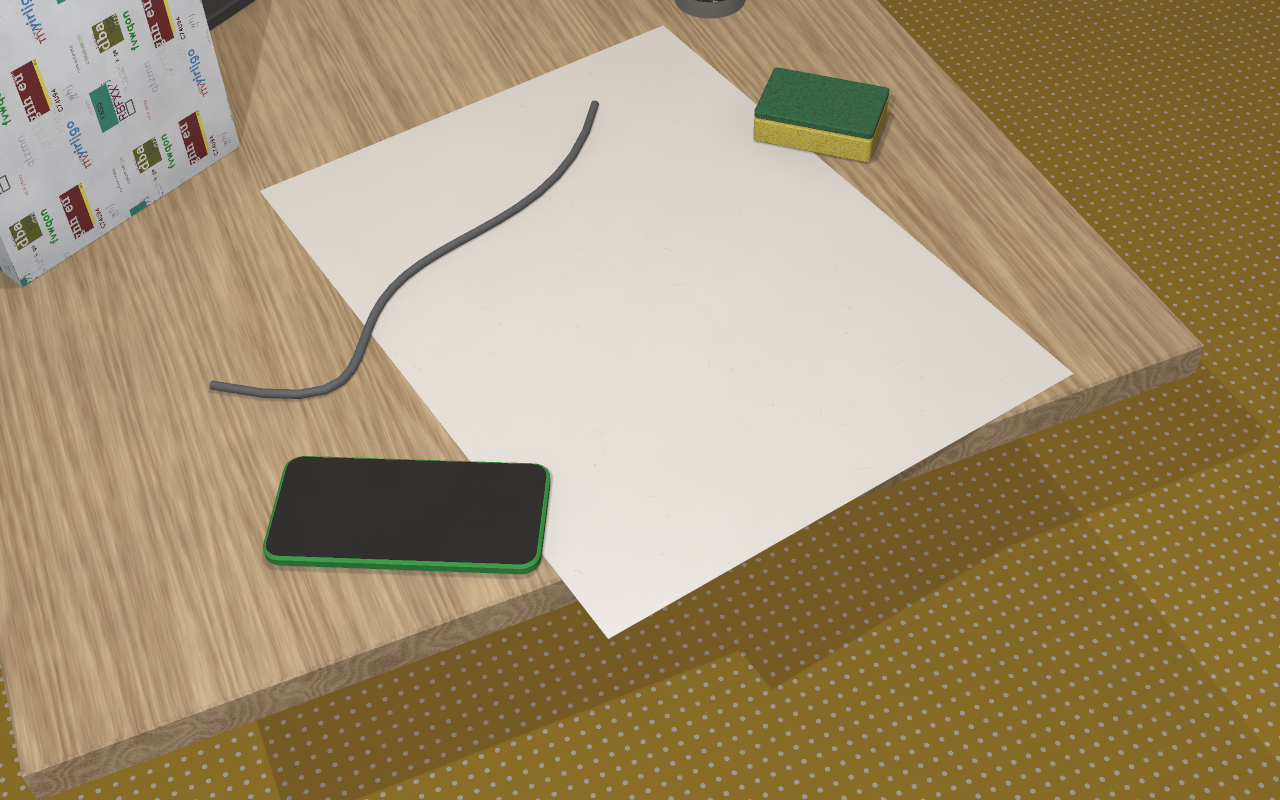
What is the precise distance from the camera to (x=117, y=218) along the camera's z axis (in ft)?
3.561

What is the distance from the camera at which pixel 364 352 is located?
1.000 m

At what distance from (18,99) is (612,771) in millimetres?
867

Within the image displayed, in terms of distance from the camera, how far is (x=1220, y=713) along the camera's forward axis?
157.0 centimetres

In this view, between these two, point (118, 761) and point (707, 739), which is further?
point (707, 739)

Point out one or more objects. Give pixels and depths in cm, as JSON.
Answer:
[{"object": "phone", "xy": [409, 515], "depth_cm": 90.4}]

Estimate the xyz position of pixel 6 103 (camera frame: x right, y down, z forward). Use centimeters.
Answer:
(-39.1, -18.3, 97.1)

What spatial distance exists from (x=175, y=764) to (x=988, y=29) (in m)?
1.556

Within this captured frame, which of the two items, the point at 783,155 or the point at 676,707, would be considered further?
the point at 676,707

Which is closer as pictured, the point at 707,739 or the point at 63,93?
the point at 63,93

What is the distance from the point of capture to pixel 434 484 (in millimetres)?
919

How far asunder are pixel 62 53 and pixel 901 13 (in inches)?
64.15

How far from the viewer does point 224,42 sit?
1.231m

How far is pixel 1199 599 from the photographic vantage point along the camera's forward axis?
1.662 metres

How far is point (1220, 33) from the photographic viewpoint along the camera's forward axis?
7.644 feet

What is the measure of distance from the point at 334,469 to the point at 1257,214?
5.026ft

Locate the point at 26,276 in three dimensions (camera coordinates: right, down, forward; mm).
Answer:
(-408, -82, 1048)

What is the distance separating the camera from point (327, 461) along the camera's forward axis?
93.2 cm
